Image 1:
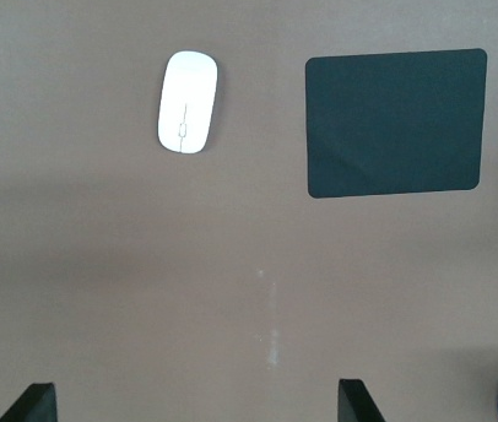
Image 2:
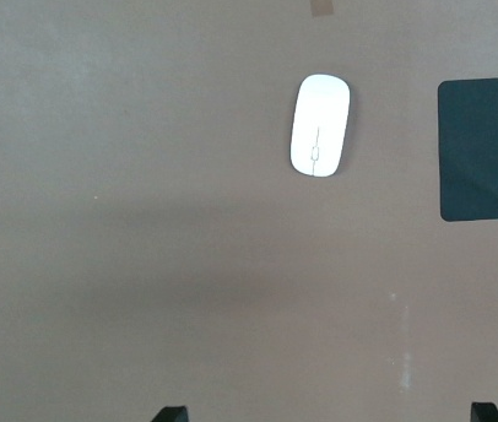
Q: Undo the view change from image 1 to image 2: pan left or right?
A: Right
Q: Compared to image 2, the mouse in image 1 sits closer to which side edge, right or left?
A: Left
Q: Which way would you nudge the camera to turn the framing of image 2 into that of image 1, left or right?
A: Right
